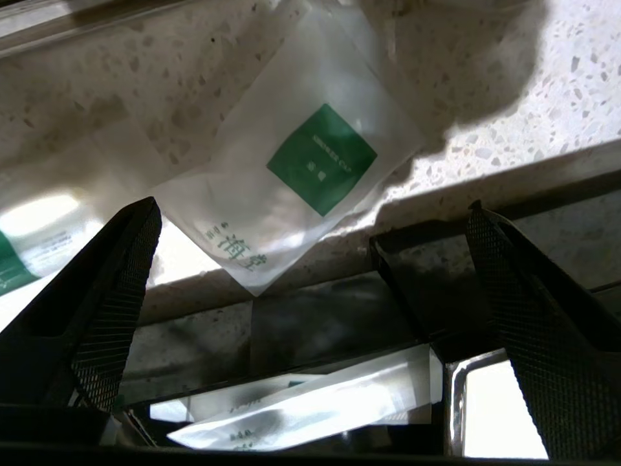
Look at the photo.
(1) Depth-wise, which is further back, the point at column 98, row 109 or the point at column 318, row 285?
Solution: The point at column 318, row 285
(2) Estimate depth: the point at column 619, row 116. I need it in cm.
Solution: Around 17.2 centimeters
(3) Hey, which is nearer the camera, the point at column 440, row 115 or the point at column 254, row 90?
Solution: The point at column 254, row 90
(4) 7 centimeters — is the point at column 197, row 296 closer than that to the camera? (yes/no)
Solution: No
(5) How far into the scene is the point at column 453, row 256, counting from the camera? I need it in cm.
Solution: Around 16.2 centimeters
